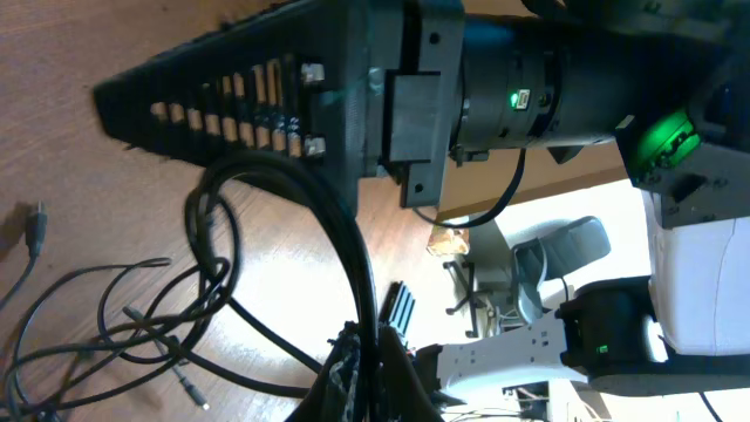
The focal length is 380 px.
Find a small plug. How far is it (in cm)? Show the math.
Position in the image: (38, 218)
Endpoints: (36, 208), (36, 256)
Size in pixels = 256 - 208 = 48 px
Actual size ≈ 4.3 cm
Distance from the camera = focal length · actual size / size in pixels = 380 · 4.3 / 48 = 34.0 cm
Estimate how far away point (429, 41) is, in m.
0.105
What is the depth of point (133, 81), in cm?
10.3
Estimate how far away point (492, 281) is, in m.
2.787
